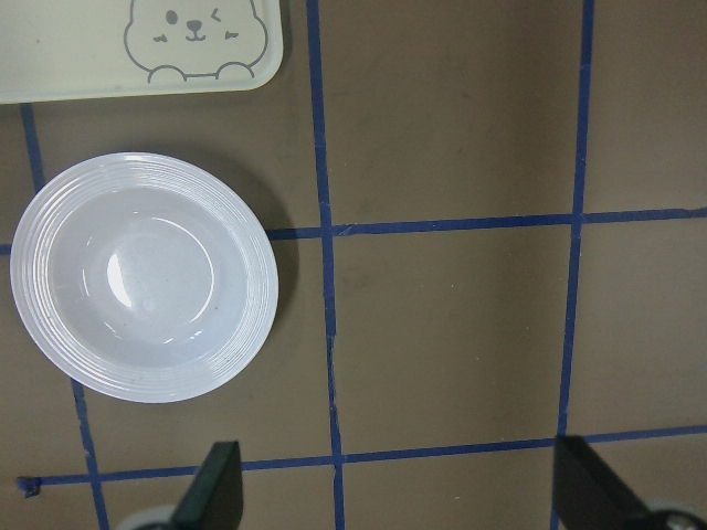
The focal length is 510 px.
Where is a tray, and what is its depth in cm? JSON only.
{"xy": [66, 66], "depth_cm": 41.8}
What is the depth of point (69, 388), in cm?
49.4
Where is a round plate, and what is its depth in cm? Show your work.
Pixel: (45, 331)
Edge pixels: (14, 235), (272, 321)
Span in pixels = √((272 − 14)² + (321 − 235)²) = 272 px
Physical span ≈ 22.2 cm
Depth = focal length × physical span ÷ span in pixels = 510 × 22.2 ÷ 272 = 41.6 cm
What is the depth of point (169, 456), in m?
0.520
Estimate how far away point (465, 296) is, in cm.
49.8
